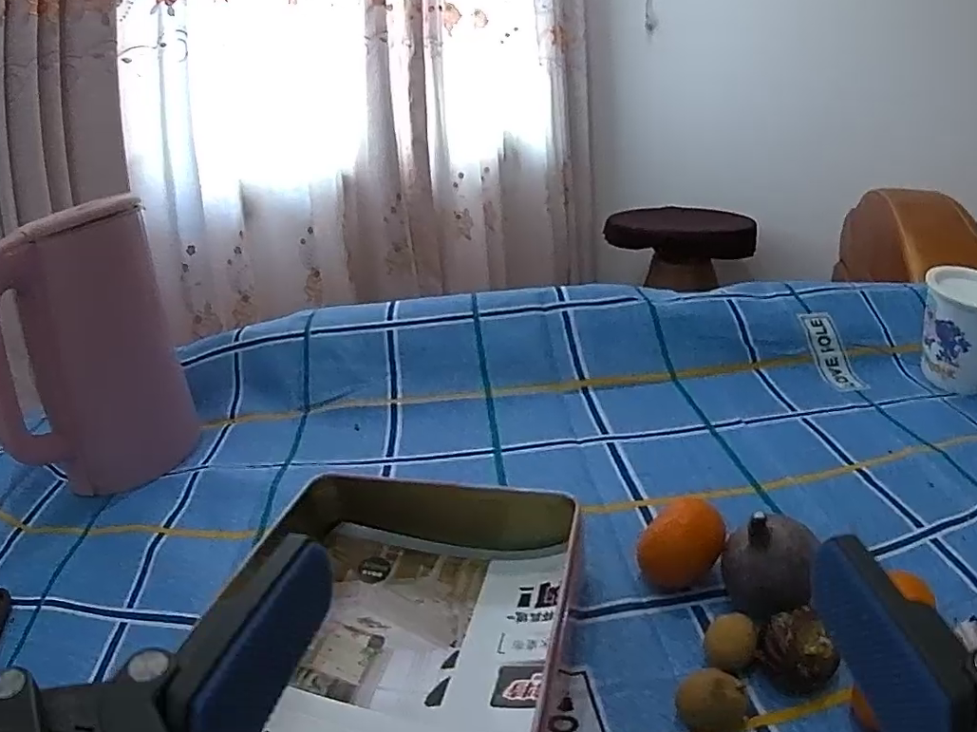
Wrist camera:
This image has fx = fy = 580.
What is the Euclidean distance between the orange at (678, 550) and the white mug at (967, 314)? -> Roughly 0.353 m in a straight line.
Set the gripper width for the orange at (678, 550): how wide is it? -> My estimate is 0.048 m.
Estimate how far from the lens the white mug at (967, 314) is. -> Somewhere near 0.411 m.
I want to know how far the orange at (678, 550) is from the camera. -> About 0.261 m.
